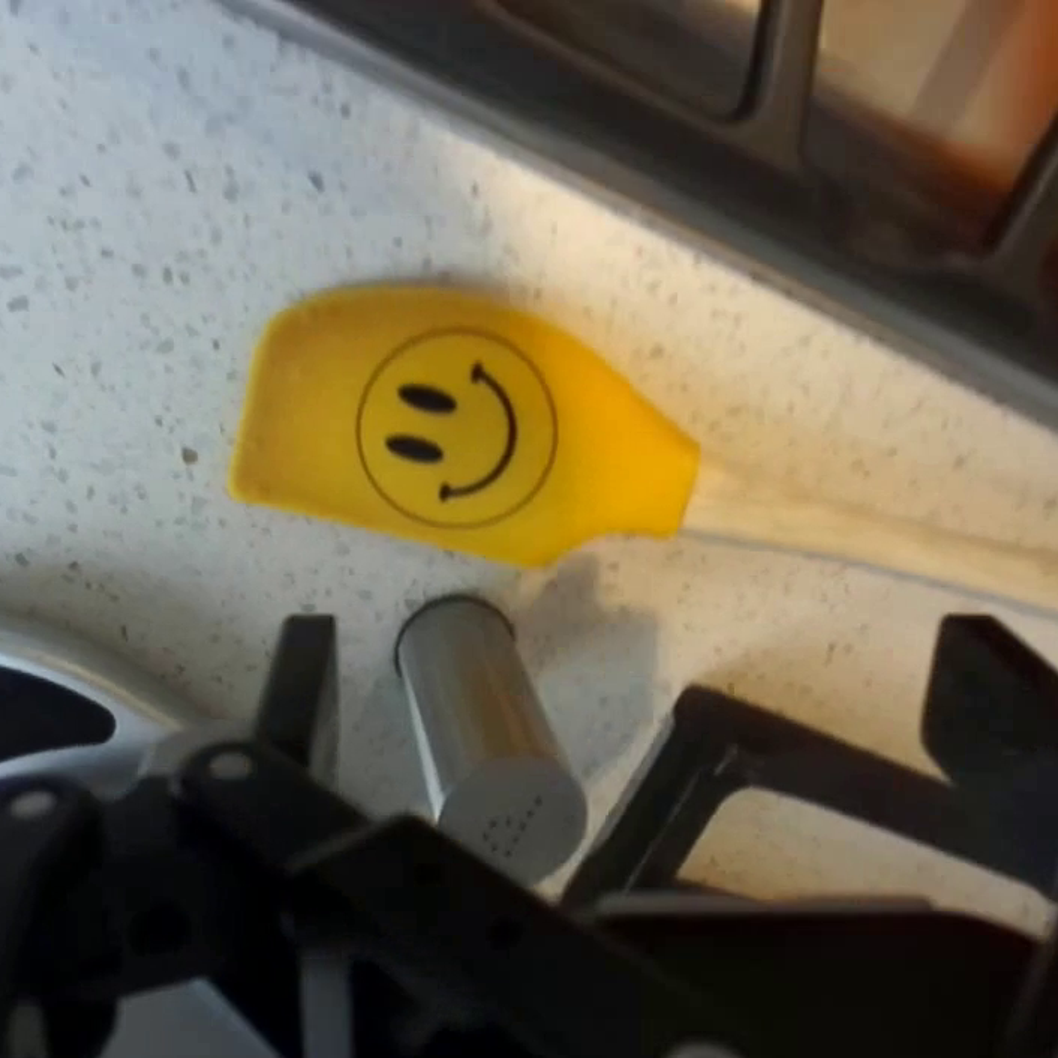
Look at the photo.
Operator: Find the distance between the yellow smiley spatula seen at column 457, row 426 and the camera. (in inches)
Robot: Roughly 10.6 inches from the viewpoint.
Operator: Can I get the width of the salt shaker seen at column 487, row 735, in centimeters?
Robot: 3.0 centimeters wide.
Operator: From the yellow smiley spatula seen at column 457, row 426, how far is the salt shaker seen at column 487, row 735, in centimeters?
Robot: I'd say 7.8 centimeters.
